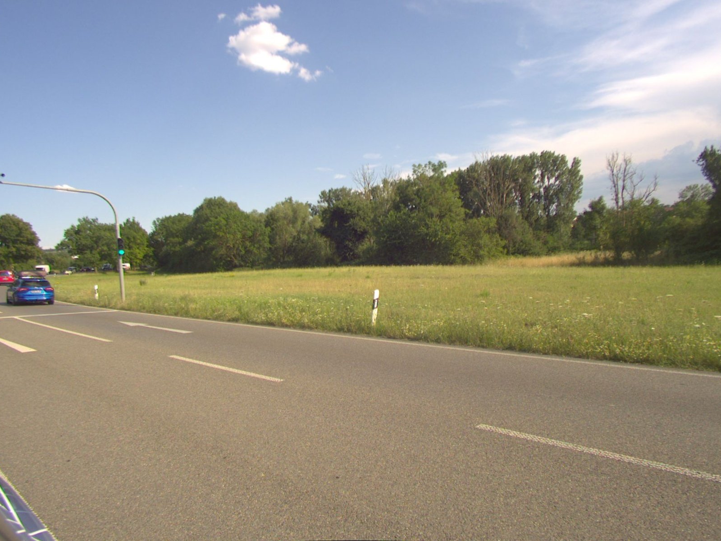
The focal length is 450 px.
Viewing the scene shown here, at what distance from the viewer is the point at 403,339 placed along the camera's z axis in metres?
9.69

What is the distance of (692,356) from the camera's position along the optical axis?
6.60m

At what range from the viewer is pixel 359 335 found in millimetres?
10363

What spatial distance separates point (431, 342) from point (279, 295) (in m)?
9.12

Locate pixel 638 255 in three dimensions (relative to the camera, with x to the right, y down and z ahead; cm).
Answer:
(2332, -125, 3780)

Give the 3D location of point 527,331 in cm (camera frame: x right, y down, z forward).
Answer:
(307, 109, 828)

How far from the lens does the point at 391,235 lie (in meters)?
60.3

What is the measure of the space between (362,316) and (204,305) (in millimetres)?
7848

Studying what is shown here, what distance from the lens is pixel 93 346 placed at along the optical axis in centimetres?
935

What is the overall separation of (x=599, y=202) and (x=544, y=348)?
183 feet

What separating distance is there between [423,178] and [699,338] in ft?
161

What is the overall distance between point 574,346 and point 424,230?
46313 mm

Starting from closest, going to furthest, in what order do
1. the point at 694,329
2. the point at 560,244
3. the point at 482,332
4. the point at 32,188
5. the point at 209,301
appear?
the point at 694,329, the point at 482,332, the point at 209,301, the point at 32,188, the point at 560,244

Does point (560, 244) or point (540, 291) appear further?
point (560, 244)

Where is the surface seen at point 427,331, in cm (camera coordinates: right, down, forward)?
(140, 124, 941)

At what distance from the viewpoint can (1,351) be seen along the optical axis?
897 cm

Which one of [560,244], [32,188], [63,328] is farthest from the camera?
[560,244]

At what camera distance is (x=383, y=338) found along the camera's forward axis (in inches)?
388

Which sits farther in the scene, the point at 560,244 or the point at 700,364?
the point at 560,244

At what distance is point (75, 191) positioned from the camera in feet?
70.0

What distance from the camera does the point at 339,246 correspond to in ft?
255

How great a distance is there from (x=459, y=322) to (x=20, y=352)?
8.76 metres

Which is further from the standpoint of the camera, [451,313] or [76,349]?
[451,313]
